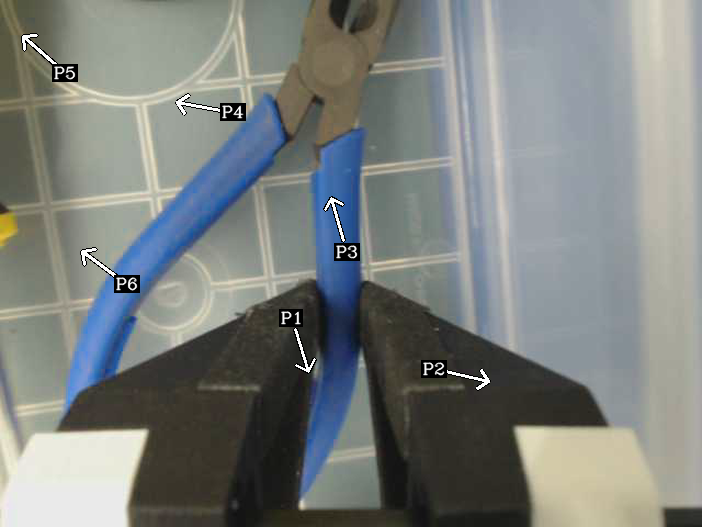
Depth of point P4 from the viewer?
Roughly 17.5 cm from the viewpoint.
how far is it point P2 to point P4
11.7 cm
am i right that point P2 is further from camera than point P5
no
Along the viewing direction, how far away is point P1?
Maybe 14.0 cm.
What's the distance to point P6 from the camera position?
Roughly 17.8 cm.
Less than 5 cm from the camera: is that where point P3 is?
no
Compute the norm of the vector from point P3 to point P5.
Around 9.3 cm, point to point.
